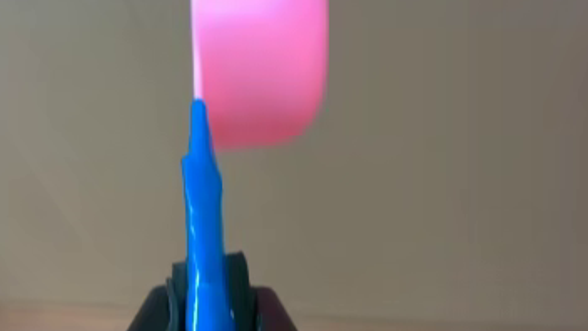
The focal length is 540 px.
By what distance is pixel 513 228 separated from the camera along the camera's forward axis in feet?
1.58

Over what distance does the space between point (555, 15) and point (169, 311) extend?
35.1 cm

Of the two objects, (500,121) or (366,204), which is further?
(366,204)

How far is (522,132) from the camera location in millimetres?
420

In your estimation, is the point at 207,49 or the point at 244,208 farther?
the point at 244,208

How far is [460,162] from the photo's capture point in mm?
452

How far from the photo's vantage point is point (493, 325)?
57.0cm

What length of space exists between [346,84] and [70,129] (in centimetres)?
31.0

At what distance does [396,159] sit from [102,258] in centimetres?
43.6

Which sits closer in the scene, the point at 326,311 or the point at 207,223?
the point at 207,223

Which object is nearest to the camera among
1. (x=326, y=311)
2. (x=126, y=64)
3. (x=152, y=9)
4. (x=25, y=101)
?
(x=152, y=9)

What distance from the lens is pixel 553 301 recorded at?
20.77 inches

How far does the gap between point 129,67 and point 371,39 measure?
0.731 feet

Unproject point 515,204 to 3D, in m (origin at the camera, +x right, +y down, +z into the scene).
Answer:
(0.174, 0.030, 0.466)

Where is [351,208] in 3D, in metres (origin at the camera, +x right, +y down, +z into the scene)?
(0.051, 0.038, 0.518)

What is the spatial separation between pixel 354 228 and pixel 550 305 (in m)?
0.18

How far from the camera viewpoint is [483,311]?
563mm

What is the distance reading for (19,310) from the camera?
85.1 cm

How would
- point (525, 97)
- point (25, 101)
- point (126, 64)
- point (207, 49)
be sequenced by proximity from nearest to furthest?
1. point (207, 49)
2. point (525, 97)
3. point (126, 64)
4. point (25, 101)

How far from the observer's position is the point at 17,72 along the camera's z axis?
20.66 inches

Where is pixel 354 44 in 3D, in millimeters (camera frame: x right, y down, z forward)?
(44, -90, 406)

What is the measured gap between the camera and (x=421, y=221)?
1.658 ft

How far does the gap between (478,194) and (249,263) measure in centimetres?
26.1
